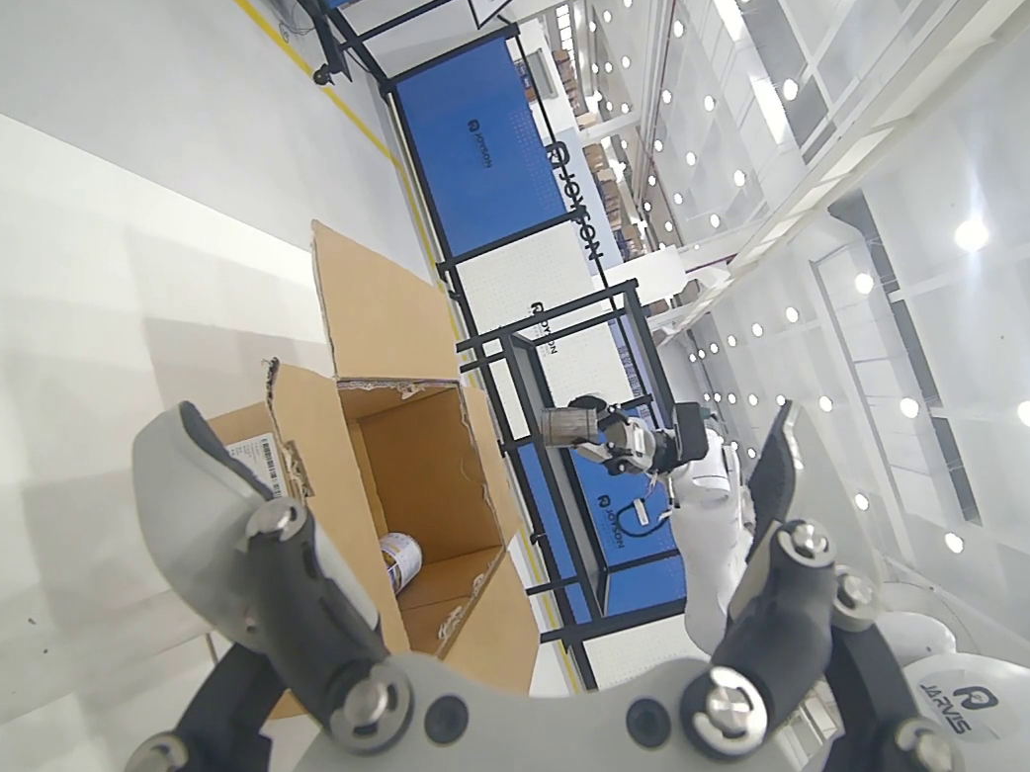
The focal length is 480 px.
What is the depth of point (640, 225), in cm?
571.0
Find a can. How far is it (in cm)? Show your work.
Pixel: (403, 557)
Edge pixels: (396, 533), (410, 580)
Size in pixels = √((410 - 396)² + (580 - 533)²) = 49 px
True size ≈ 5.6 cm
Distance from the camera = focal length × true size / size in pixels = 480 × 5.6 / 49 = 54.9 cm
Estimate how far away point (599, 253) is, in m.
3.419
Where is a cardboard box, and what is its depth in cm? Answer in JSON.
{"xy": [386, 445], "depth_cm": 64.4}
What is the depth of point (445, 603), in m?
0.463
